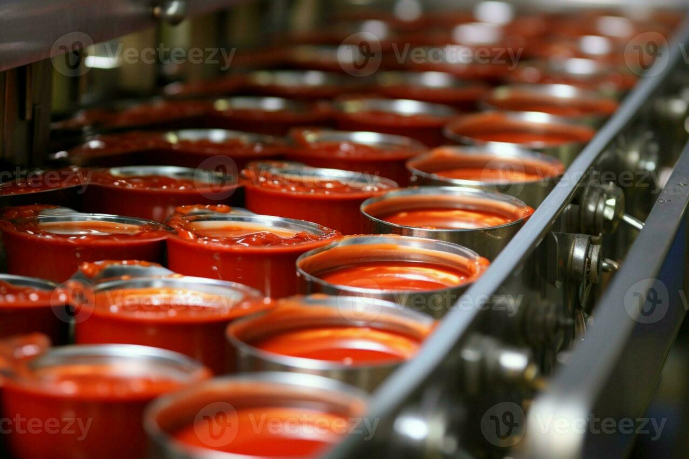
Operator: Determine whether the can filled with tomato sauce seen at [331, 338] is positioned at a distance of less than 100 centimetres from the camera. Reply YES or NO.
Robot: YES
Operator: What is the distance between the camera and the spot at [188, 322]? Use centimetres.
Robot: 54.2 centimetres
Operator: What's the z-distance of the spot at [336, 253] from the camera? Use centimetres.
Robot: 63.3 centimetres
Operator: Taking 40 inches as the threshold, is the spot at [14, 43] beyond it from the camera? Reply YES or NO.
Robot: NO
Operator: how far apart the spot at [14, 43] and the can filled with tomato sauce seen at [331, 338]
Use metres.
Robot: 0.209 metres
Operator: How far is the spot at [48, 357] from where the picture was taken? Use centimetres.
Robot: 51.5 centimetres
